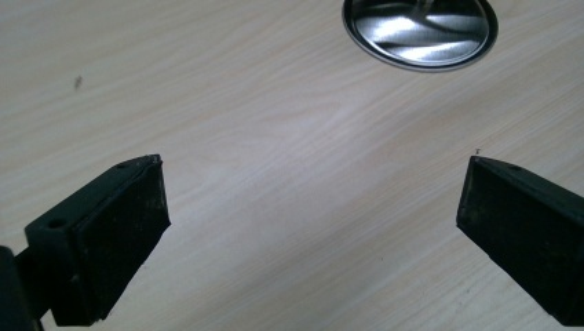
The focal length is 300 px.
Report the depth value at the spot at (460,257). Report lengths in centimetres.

19.3

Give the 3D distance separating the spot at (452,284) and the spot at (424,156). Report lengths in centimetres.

9.1

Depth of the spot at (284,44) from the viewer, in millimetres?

282

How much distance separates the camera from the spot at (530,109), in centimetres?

24.0

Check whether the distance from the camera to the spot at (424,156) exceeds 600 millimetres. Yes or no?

no

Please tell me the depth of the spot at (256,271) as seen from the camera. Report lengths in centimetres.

19.3

